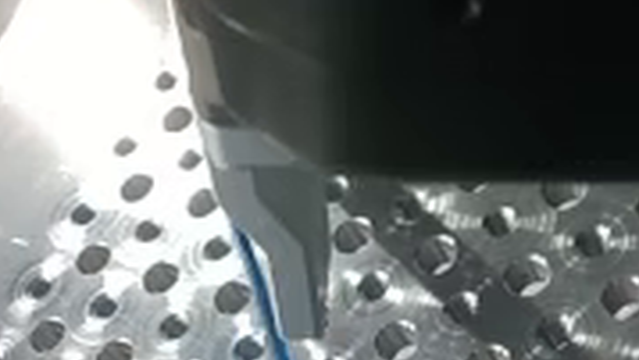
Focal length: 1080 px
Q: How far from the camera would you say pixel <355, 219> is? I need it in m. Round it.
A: 0.23 m.
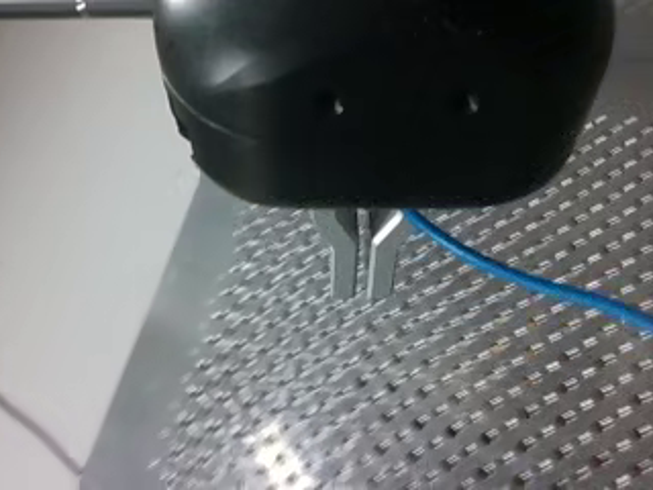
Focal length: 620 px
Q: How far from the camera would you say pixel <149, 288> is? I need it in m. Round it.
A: 0.47 m.
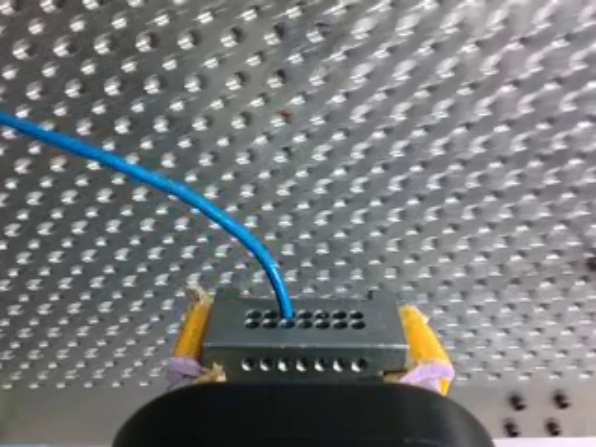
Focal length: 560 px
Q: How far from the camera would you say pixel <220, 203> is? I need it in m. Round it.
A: 0.31 m.
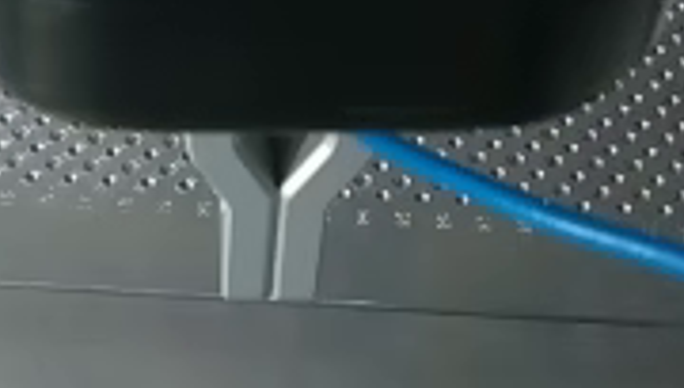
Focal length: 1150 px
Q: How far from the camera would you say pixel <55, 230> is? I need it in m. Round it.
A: 0.55 m.
